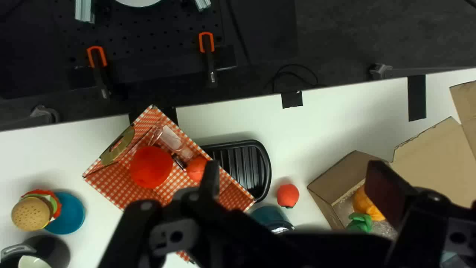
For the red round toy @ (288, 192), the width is 5.1 centimetres.
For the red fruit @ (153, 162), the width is 7.4 centimetres.
